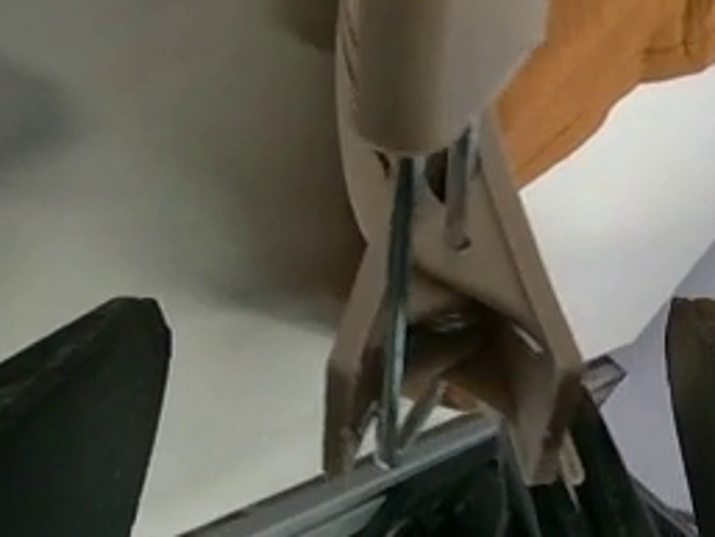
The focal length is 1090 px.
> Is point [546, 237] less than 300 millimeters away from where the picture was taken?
no
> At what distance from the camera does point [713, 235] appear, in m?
0.78
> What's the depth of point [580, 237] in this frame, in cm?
47
